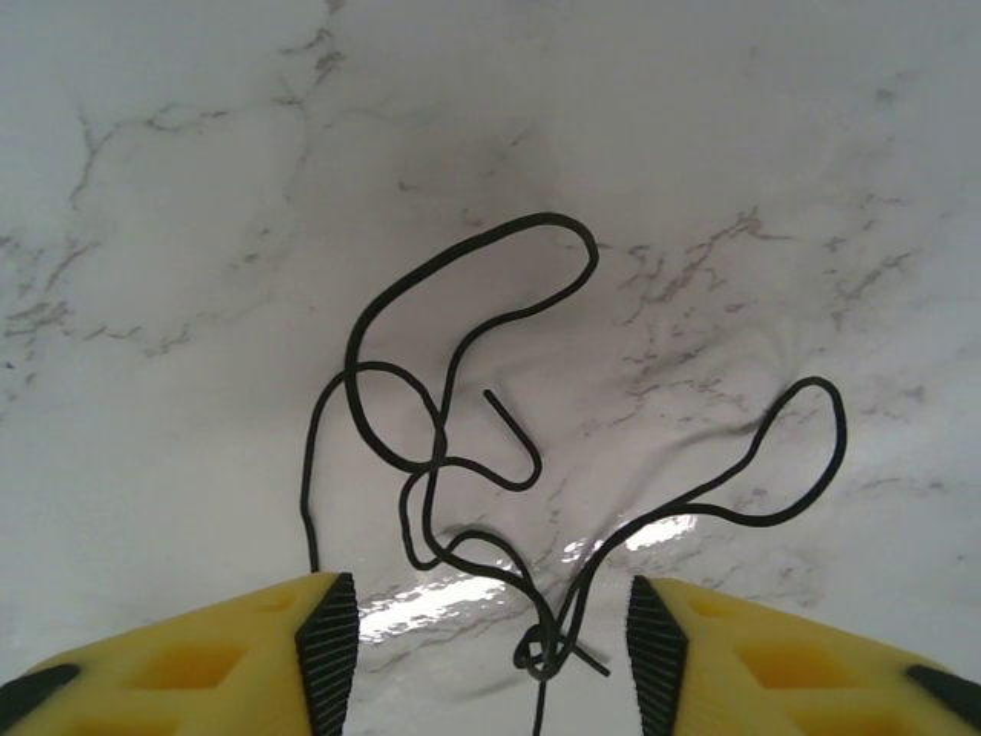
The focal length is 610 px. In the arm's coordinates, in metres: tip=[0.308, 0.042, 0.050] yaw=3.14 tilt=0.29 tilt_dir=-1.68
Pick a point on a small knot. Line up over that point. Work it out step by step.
Small knot: pixel (540, 660)
Spot straight below the gripper: (488, 500)
Offset right in the image ≈ 0.013 m
Offset up in the image ≈ -0.041 m
Image right, in the arm's axes = (cos(yaw), sin(yaw)) = (cos(3.14), sin(3.14)) = (-1.000, 0.002)
Image up, in the arm's axes = (-sin(yaw), cos(yaw)) = (-0.002, -1.000)
Move = offset right × image right + offset up × image up = 0.013 × (-1.000, 0.002) + (-0.041) × (-0.002, -1.000) = (-0.013, 0.041) m
New position = tip + move = (0.308, 0.042) + (-0.013, 0.041) = (0.295, 0.083) m
Length of the move = √((-0.013)² + 0.041²) = 0.043 m
Lined up before moving (within 0.02 m)? 0.043 ≥ 0.02, so no
